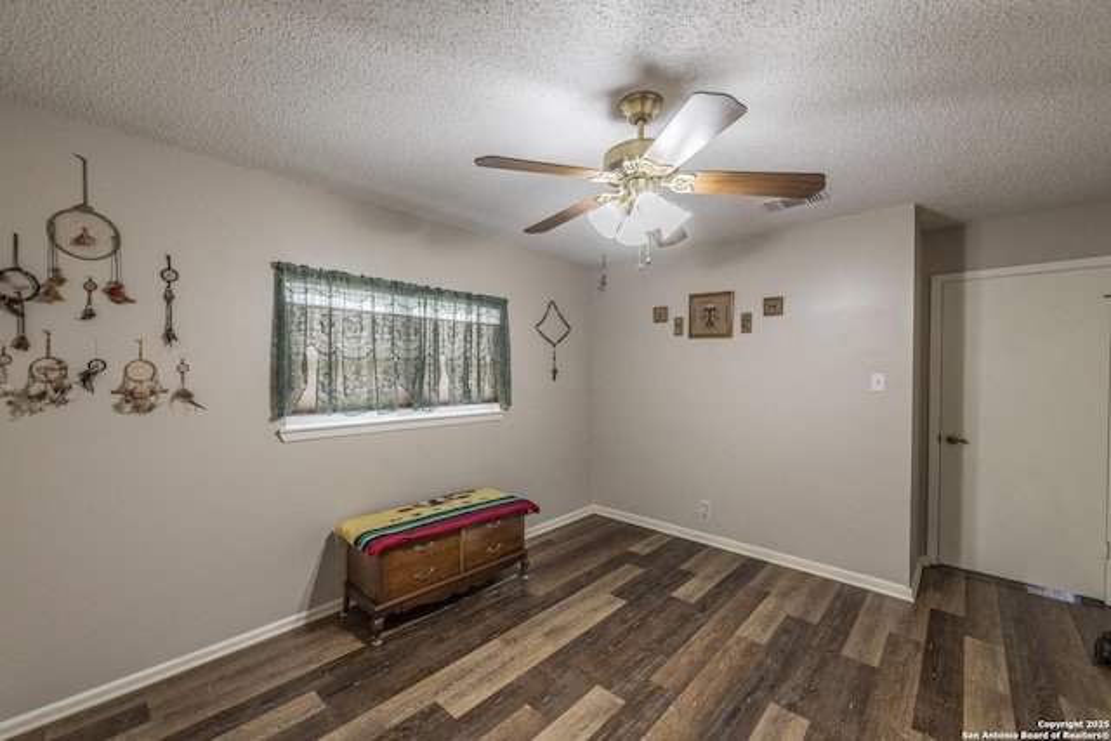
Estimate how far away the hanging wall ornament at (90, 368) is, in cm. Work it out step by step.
Edges: (98, 345), (77, 383)
Physical span ≈ 18.1 cm
Span in the image = √((98 − 77)² + (383 − 345)²) = 43 px
Focal length ≈ 460 px
Distance = focal length × physical span ÷ span in the image = 460 × 18.1 ÷ 43 = 193.6 cm
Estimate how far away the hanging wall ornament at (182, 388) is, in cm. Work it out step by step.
Edges: (181, 358), (200, 410)
Physical span ≈ 25.7 cm
Span in the image = √((200 − 181)² + (410 − 358)²) = 55 px
Distance = focal length × physical span ÷ span in the image = 460 × 25.7 ÷ 55 = 214.9 cm
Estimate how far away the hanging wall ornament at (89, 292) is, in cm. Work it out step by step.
Edges: (91, 276), (88, 320)
Physical span ≈ 18.2 cm
Span in the image = √((91 − 88)² + (320 − 276)²) = 44 px
Distance = focal length × physical span ÷ span in the image = 460 × 18.2 ÷ 44 = 190.3 cm
